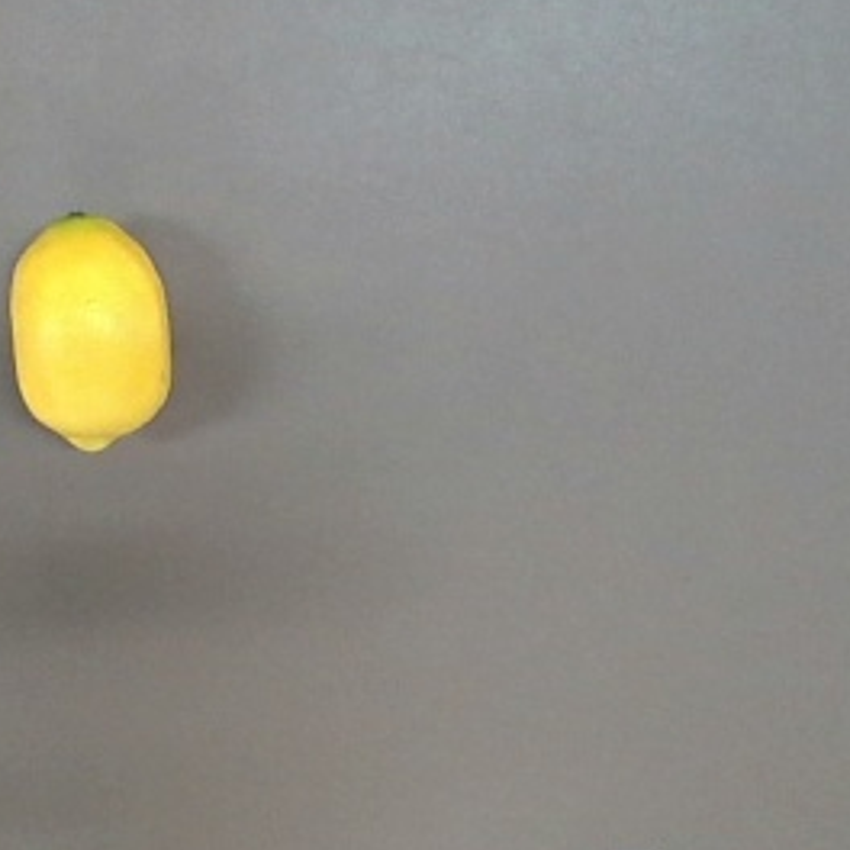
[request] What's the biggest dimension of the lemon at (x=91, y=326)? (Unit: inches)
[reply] about 3.6in
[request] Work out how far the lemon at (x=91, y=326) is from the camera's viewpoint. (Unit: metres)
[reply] about 0.462m
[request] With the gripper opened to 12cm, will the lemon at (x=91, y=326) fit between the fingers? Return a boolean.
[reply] true
